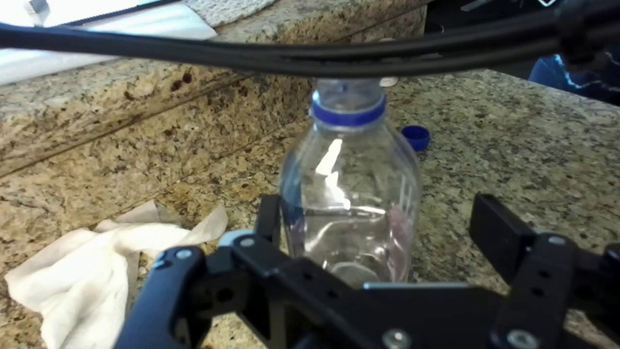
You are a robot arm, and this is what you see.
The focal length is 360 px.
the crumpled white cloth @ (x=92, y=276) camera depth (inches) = 10.4
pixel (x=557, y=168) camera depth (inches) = 13.7
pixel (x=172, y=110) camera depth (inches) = 12.5
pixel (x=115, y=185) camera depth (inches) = 12.3
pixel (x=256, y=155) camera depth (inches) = 15.2
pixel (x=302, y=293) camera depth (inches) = 3.3
